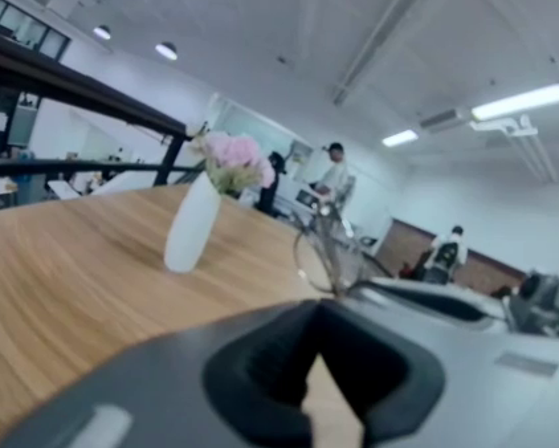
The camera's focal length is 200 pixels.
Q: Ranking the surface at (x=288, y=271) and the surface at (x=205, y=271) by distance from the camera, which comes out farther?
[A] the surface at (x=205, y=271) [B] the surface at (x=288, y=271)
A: [B]
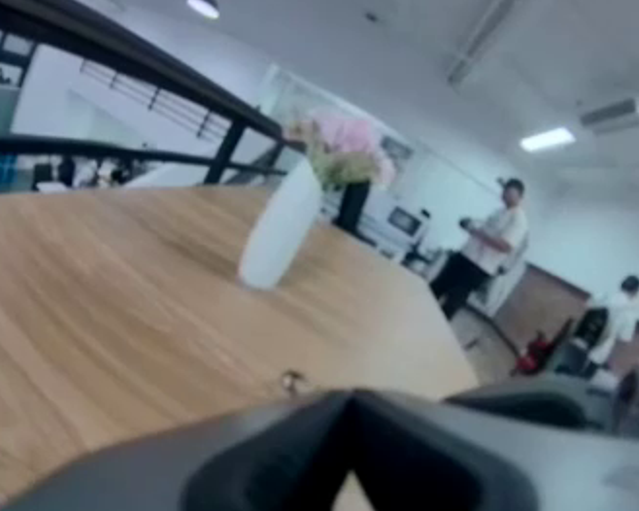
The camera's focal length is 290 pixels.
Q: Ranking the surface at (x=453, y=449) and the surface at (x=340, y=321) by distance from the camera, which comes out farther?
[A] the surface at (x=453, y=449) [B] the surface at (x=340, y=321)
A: [B]
